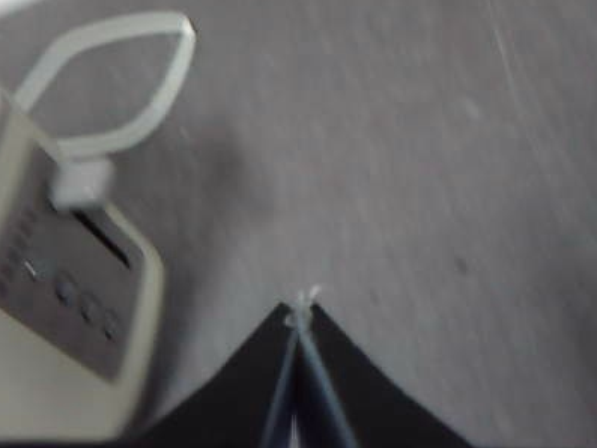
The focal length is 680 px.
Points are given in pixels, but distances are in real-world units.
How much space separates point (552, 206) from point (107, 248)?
25.5 cm

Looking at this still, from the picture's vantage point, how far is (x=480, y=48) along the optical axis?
1.670 feet

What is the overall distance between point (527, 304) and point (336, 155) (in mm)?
184

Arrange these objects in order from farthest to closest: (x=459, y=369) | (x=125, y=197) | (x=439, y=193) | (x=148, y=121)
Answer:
(x=148, y=121) → (x=125, y=197) → (x=439, y=193) → (x=459, y=369)

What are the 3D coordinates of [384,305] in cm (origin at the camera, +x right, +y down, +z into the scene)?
(5.1, 4.8, 40.3)

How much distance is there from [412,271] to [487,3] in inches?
10.15

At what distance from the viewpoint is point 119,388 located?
355 mm

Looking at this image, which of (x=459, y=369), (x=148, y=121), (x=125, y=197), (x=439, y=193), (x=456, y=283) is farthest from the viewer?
(x=148, y=121)

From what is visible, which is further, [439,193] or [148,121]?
[148,121]

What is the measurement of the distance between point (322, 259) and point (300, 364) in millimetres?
327

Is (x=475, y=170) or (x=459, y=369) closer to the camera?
(x=459, y=369)

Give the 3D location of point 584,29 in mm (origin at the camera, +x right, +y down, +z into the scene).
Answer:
(207, -141, 482)

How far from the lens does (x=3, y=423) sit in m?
0.303

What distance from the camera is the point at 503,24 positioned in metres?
0.517

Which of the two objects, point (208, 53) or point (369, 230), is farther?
point (208, 53)

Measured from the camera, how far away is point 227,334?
43.0 centimetres

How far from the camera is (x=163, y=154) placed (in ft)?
1.870

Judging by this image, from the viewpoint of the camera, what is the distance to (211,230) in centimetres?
49.3

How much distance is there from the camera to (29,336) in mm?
298

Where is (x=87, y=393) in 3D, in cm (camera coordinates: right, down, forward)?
(-10.1, 8.1, 33.4)

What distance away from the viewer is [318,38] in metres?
0.593

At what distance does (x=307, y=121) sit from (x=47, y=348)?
11.28 inches

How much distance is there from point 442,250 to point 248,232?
140 millimetres
